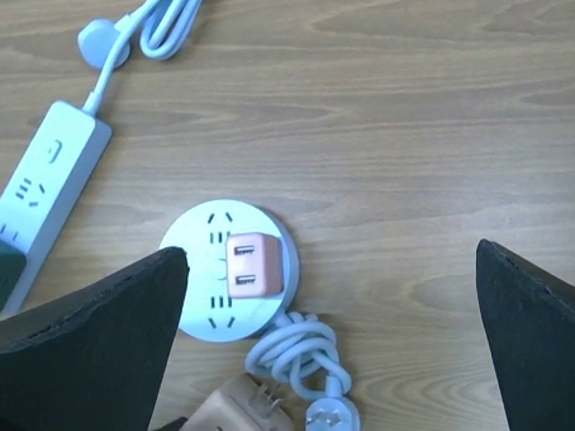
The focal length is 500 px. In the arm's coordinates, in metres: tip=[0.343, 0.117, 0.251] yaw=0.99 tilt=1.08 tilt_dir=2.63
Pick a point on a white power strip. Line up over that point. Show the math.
White power strip: pixel (33, 208)
Spot straight below the gripper: (381, 280)
Gap right in the picture ≈ -0.264 m
Gap up in the picture ≈ 0.056 m
Picture right, in the arm's axes = (cos(yaw), sin(yaw)) = (cos(0.99), sin(0.99)) = (0.549, 0.836)
Picture up, in the arm's axes = (-sin(yaw), cos(yaw)) = (-0.836, 0.549)
Move = gap right × picture right + gap up × picture up = -0.264 × (0.549, 0.836) + 0.056 × (-0.836, 0.549) = (-0.192, -0.190) m
Goal = tip + move = (0.343, 0.117) + (-0.192, -0.190) = (0.151, -0.073) m
Length of the move = √((-0.192)² + (-0.190)²) = 0.270 m
Already lined up (within 0.02 m)? 0.270 ≥ 0.02, so no
